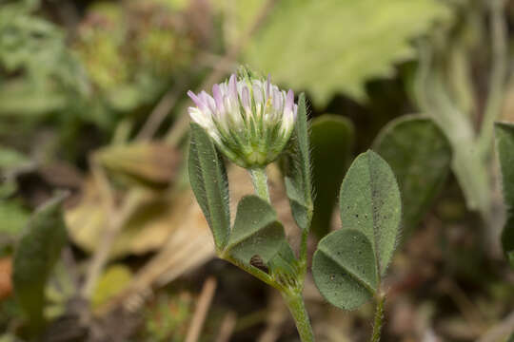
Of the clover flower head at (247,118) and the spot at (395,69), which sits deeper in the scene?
The spot at (395,69)

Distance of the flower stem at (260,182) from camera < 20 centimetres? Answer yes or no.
Yes

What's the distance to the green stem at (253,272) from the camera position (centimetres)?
~9.3 centimetres

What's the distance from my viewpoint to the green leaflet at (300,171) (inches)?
~3.8 inches

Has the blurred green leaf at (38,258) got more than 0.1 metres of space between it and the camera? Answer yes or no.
Yes

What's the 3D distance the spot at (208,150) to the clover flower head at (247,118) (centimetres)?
~0.6 centimetres

